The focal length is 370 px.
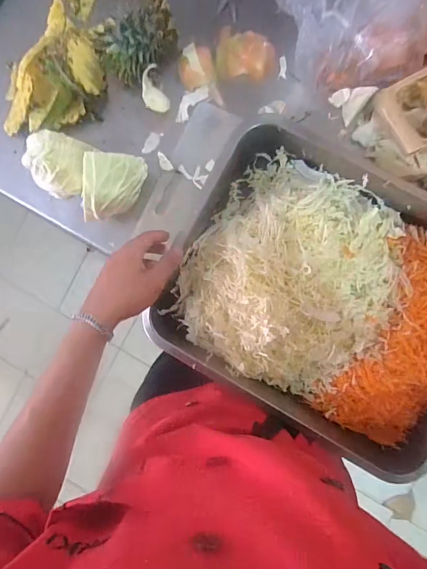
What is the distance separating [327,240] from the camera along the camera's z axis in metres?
0.494

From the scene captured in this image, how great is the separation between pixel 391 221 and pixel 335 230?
0.254 feet

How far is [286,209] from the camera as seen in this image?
0.509 metres

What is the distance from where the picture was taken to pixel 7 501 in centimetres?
33.6

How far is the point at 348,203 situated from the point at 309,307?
15.2 cm

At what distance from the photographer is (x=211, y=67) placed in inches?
21.89

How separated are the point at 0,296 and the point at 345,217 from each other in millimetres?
1806

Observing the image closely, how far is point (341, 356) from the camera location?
523 millimetres

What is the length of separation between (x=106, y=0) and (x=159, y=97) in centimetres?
17.6

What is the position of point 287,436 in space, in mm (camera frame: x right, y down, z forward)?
(93, 192, 471)

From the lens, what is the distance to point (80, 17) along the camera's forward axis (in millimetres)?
569

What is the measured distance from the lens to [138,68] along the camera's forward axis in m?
0.530

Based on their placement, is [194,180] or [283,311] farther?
[194,180]

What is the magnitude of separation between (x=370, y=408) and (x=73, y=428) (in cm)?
38.8

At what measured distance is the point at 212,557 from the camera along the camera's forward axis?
22.5 cm

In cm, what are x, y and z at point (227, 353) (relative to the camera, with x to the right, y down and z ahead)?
(2.0, 9.6, 52.3)

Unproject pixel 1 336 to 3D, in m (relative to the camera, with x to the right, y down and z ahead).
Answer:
(-1.091, 0.270, 1.894)

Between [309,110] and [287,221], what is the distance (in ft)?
0.597

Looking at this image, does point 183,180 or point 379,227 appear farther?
point 183,180

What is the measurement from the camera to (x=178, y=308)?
55.2 cm
